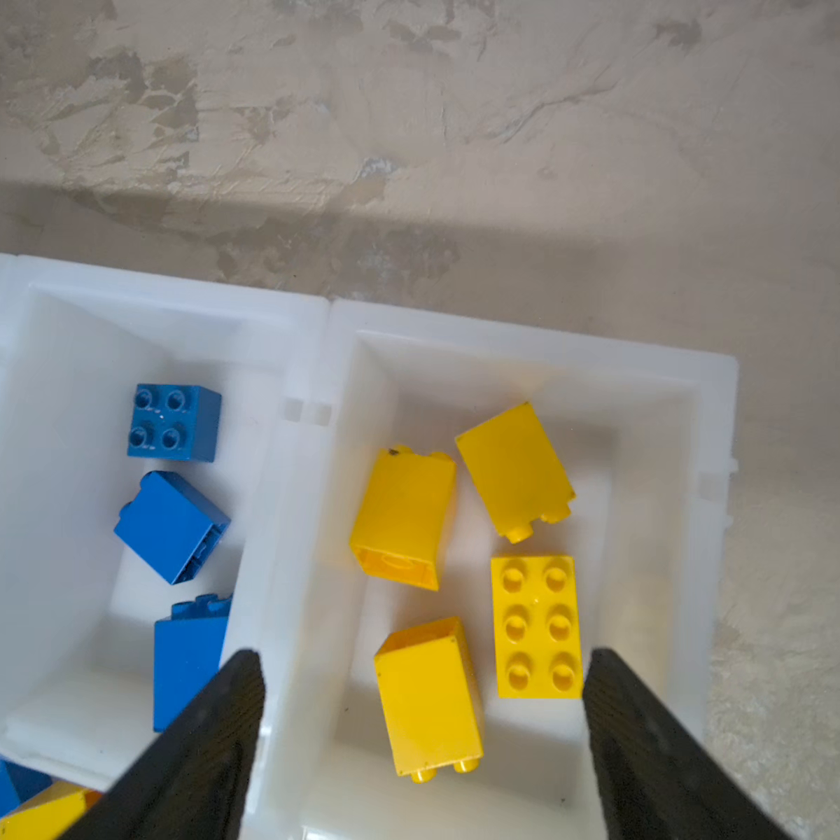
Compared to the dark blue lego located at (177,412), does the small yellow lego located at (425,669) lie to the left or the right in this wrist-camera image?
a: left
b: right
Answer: b
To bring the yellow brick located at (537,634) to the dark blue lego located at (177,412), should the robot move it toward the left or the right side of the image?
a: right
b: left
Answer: b
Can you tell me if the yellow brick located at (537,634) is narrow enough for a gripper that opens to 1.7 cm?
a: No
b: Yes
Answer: a
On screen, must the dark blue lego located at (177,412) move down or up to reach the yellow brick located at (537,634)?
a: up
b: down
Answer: b
